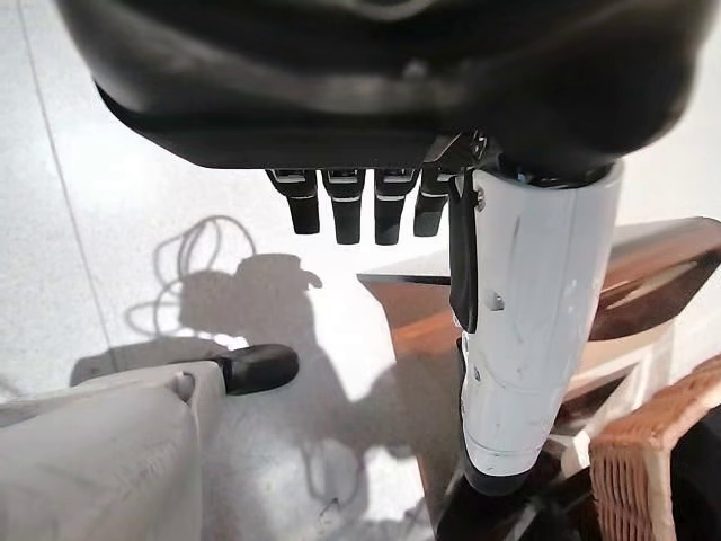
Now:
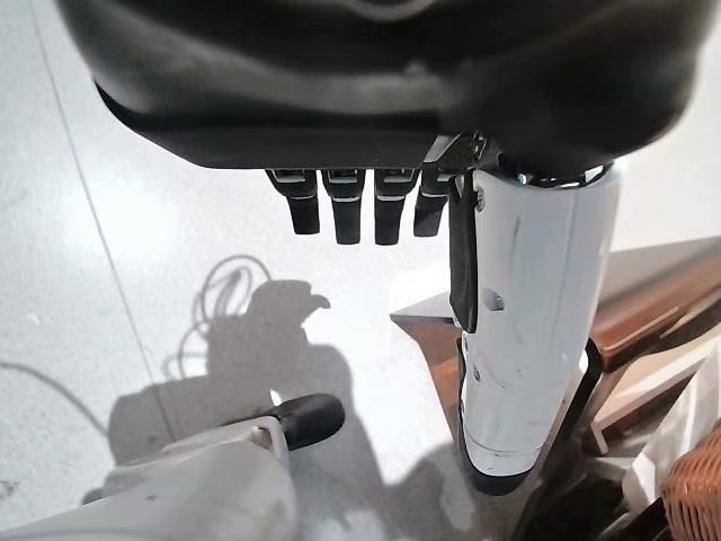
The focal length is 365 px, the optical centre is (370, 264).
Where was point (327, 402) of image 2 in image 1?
[282, 353]
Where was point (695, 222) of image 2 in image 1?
[676, 220]
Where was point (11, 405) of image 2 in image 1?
out of view
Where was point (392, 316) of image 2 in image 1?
[360, 276]
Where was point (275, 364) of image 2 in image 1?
[233, 309]
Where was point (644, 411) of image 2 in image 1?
[598, 396]
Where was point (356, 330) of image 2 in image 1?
[321, 285]
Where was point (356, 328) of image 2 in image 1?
[321, 283]
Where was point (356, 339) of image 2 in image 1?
[320, 294]
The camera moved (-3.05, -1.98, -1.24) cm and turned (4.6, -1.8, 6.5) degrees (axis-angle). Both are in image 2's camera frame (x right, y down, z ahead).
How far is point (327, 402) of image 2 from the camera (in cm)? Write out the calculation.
Match in image 1: (282, 353)
Lens distortion: small
With the camera's turn undone = (282, 353) rotated by (-4.6, 1.8, -6.5) degrees = (305, 393)
Shift in x = 305 - 327 = -22 px
Pixels from centre = 305 - 370 = -65 px
Depth = (focal length · move right - pixels from centre · move ahead) / shift = (365 · (-3.05) - (-65) · (-1.24)) / (-22) = (-1113.25 - 80.6) / (-22) = -1193.85 / (-22) = 54.3 cm
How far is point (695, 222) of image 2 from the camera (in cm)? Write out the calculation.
Match in image 1: (676, 220)
Lens distortion: small
With the camera's turn undone = (676, 220) rotated by (-4.6, 1.8, -6.5) degrees = (687, 213)
Shift in y = 213 - 222 = -9 px, too small to triangulate
Depth by eye ≈ 84.9 cm
